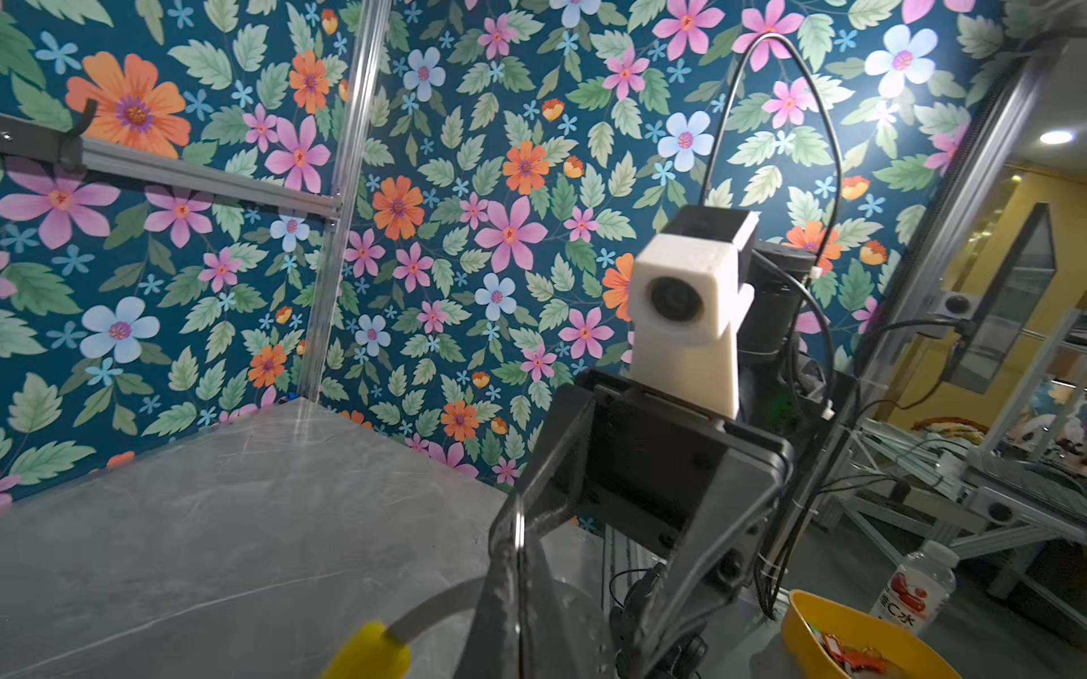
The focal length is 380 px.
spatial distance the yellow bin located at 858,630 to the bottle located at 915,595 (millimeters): 126
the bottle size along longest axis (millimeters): 153
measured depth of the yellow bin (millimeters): 632
